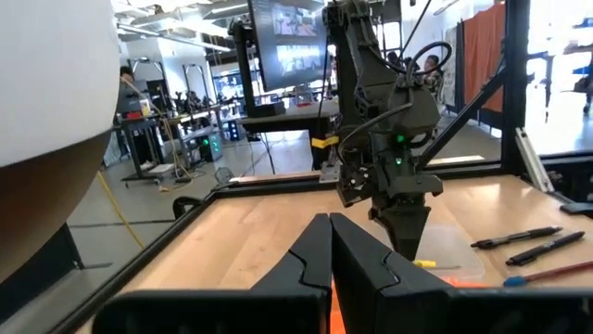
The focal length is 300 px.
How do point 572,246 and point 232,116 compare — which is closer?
point 572,246

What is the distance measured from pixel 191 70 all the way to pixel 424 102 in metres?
4.793

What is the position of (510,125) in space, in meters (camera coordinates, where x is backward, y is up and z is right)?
(-0.665, 0.099, 0.475)

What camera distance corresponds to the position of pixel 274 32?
1238mm

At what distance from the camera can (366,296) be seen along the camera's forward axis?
0.220ft

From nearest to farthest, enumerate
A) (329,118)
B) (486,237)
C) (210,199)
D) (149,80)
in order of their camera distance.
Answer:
(486,237) < (210,199) < (329,118) < (149,80)

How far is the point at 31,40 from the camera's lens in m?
0.076

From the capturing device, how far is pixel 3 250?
0.083m

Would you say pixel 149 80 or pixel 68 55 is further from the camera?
pixel 149 80

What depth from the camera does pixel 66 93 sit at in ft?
0.283

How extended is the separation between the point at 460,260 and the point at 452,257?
1.2 centimetres

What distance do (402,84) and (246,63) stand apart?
1.036 meters

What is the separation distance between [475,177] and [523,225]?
23.5 centimetres

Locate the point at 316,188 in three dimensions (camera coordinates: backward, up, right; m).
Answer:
(-0.771, -0.048, 0.045)

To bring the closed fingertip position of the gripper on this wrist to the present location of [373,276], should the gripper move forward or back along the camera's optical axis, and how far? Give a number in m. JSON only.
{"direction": "back", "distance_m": 0.046}

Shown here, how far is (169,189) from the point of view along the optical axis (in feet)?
13.131

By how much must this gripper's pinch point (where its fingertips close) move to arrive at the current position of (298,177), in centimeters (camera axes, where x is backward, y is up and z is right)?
(-74.7, -0.2, -1.1)

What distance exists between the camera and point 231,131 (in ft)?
16.054

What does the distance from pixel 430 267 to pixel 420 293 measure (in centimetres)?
42.0

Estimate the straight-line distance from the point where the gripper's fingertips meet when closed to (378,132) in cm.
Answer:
30.1

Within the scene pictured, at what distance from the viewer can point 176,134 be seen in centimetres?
439.2

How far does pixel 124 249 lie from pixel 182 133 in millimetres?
2168

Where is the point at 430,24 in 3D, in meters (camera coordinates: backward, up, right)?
(-3.727, 1.821, 1.646)

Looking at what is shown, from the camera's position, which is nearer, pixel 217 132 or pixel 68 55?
pixel 68 55

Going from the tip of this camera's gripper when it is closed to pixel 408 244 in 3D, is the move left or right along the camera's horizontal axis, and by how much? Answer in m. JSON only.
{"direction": "right", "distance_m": 0.129}

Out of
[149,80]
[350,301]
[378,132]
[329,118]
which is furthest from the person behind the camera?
[149,80]

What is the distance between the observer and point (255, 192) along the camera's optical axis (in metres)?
0.809
